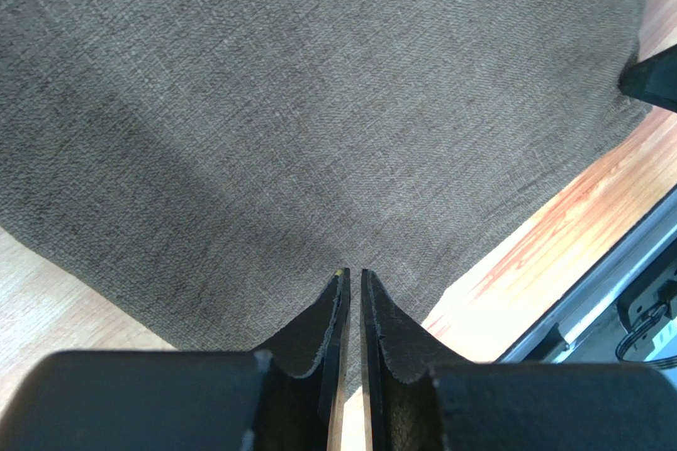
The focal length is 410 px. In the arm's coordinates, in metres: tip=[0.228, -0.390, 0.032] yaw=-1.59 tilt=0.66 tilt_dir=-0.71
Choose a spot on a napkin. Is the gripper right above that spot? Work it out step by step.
Napkin: pixel (309, 140)
Going straight down, the gripper lands at: (337, 262)
Error right in the picture ~ -0.010 m
Error up in the picture ~ 0.049 m
Picture right, in the arm's axes = (cos(yaw), sin(yaw)) = (cos(-1.59), sin(-1.59)) = (-0.019, -1.000)
Picture up, in the arm's axes = (-sin(yaw), cos(yaw)) = (1.000, -0.019)
Move = error right * picture right + error up * picture up = -0.010 * (-0.019, -1.000) + 0.049 * (1.000, -0.019) = (0.049, 0.009) m
Target = tip + move = (0.228, -0.390) + (0.049, 0.009) = (0.277, -0.381) m
Length of the move = sqrt(0.049**2 + 0.009**2) = 0.050 m
Lined up (within 0.02 m)? 0.050 >= 0.02, so no
